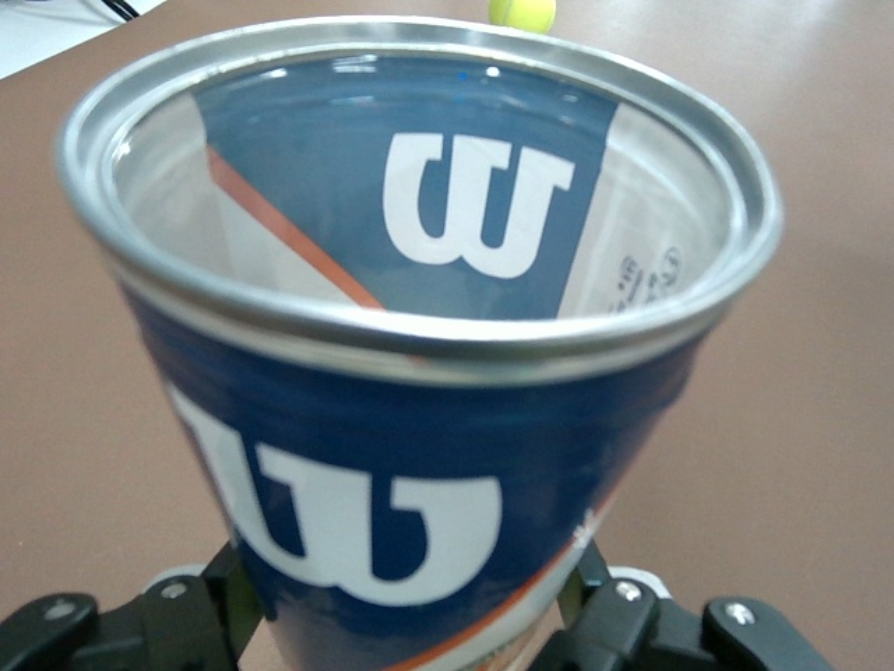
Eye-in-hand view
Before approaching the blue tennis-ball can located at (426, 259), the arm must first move 0.1 in to the right and 3.4 in up.
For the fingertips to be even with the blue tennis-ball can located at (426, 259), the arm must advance 0.3 in.
